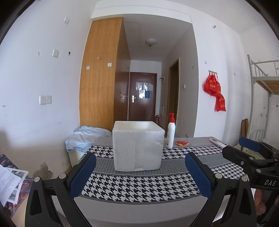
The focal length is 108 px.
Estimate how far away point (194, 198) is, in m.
0.233
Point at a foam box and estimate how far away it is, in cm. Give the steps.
Location: (137, 148)
Edge pixels: (112, 146), (163, 146)
Apparent size = 163 − 112 = 51 px
Actual size ≈ 17.8 cm
Depth = focal length × actual size / apparent size = 108 × 17.8 / 51 = 37.7 cm
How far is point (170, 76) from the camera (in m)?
2.806
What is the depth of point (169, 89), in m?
2.923
